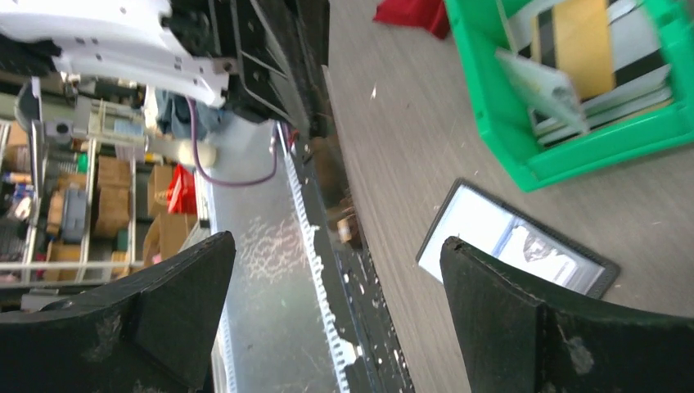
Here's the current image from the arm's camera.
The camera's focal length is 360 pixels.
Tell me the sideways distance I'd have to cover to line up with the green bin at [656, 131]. right 7.8 in
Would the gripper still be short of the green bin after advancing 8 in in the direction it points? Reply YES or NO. NO
